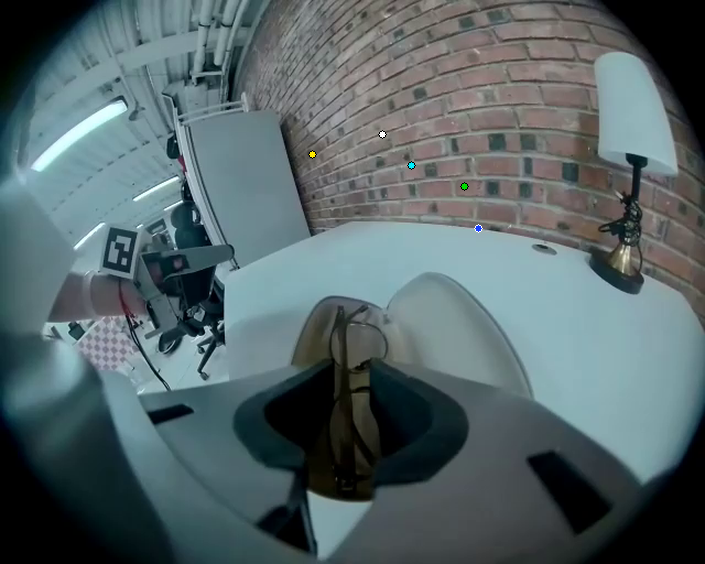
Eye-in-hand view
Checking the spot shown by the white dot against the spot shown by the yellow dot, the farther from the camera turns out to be the spot shown by the yellow dot.
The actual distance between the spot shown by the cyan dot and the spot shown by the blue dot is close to 28 cm.
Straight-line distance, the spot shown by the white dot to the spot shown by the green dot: 32 cm.
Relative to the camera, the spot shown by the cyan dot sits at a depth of 44 cm.
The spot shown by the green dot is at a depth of 36 cm.
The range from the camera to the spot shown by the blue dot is 39 cm.
